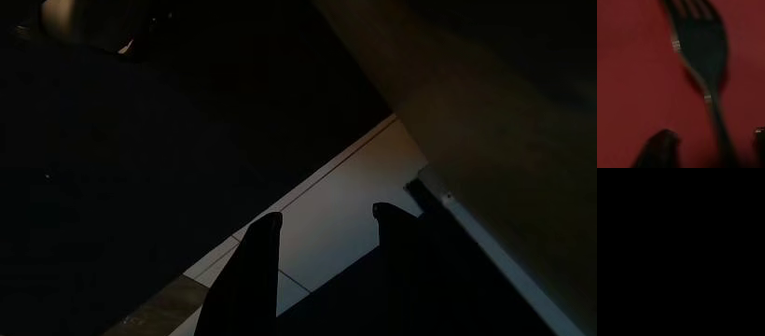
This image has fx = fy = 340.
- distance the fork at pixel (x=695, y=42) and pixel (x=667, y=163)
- Roughly 5.8 centimeters in a straight line.
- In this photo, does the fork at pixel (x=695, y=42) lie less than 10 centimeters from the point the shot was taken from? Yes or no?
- no
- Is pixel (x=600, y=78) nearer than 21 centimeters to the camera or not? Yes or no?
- yes
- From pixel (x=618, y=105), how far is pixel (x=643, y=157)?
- Approximately 4.1 centimeters.
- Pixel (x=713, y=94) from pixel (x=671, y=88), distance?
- Roughly 1.9 centimeters.
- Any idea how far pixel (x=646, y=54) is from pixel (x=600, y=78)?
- About 2.3 centimeters, straight-line.
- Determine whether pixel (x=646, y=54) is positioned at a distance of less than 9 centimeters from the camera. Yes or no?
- no
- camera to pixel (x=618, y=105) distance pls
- It's roughly 13.4 centimeters from the lens.
